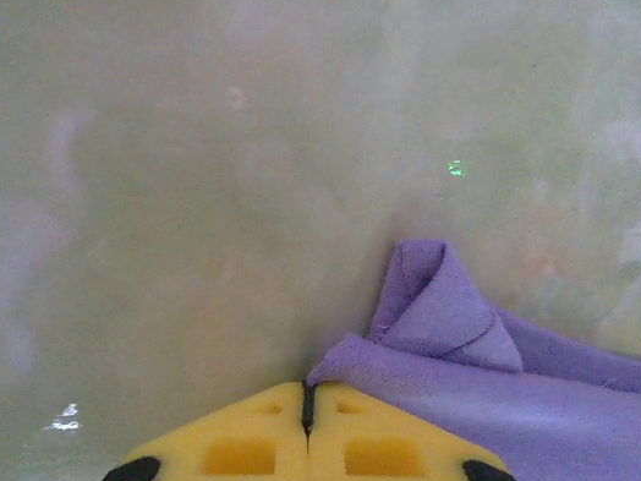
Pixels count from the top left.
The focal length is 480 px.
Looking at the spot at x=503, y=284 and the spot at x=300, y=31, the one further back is the spot at x=503, y=284.
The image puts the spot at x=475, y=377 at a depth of 0.10 metres.
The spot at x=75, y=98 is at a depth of 0.06 metres.
